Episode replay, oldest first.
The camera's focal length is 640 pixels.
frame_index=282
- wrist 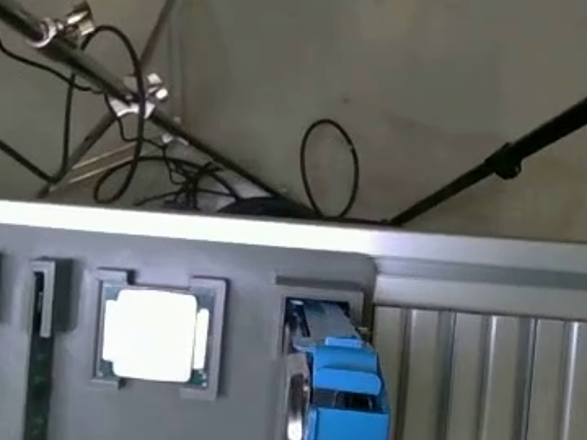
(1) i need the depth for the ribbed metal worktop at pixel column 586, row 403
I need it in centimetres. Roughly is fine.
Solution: 32 cm
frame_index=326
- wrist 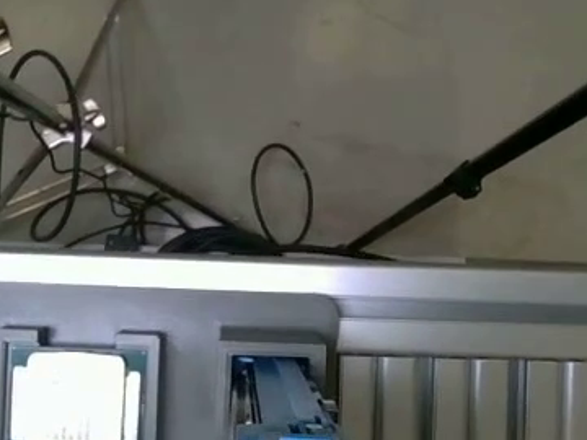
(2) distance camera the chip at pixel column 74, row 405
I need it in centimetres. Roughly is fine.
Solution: 24 cm
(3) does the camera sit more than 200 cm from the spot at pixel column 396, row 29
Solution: Nope
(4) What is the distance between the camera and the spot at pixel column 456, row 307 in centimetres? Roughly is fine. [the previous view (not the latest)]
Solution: 32 cm
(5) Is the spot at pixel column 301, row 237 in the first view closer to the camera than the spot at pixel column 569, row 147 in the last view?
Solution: Yep
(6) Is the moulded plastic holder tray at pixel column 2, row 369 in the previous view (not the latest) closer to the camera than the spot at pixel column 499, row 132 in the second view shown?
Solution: Yep
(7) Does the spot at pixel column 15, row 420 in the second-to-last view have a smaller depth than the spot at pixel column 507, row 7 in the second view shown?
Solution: Yep
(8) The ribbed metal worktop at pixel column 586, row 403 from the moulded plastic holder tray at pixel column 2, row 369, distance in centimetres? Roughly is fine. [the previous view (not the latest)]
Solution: 29 cm
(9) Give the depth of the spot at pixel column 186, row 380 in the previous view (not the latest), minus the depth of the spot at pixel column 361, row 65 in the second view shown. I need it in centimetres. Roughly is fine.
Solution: -82 cm
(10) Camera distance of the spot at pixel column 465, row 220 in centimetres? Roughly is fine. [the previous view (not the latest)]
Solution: 115 cm
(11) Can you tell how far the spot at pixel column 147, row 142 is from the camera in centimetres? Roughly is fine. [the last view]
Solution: 108 cm
